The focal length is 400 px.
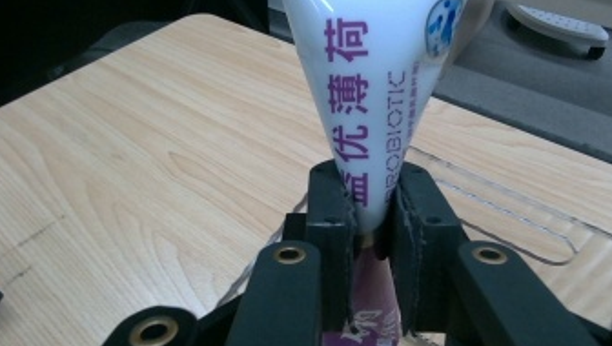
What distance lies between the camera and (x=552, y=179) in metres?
0.281

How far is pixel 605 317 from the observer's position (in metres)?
0.211

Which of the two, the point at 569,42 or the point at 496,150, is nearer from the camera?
the point at 496,150

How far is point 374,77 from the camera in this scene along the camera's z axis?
7.3 centimetres

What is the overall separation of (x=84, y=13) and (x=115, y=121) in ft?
4.173

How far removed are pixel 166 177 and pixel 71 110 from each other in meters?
0.127

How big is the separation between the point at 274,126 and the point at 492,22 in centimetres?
166.1

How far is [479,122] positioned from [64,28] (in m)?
1.435

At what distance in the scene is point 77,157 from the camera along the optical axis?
307 mm

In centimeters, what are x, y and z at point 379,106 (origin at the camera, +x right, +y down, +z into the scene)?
(1.4, -1.3, 7.6)

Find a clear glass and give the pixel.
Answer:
(529, 223)

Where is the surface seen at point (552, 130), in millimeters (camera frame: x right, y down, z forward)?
(764, -132, 1172)

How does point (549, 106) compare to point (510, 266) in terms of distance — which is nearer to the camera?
point (510, 266)

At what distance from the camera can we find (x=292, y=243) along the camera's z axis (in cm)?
7.5

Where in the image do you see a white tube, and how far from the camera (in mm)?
[374,86], 74 mm

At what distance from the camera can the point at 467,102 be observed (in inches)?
50.15

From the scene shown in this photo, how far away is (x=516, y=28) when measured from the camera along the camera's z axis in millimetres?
1598

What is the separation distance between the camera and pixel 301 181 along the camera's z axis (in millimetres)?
284

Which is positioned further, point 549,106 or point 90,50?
point 90,50
